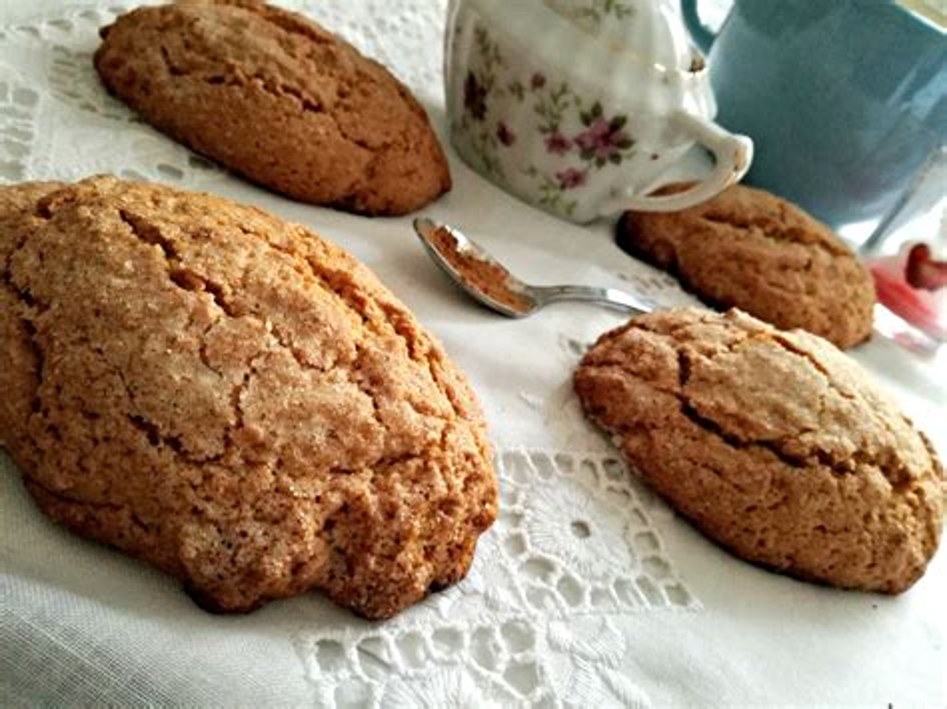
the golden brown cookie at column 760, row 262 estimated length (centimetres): 8.7
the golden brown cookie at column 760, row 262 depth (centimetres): 46.6
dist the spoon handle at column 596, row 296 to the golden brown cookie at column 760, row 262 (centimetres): 6.2
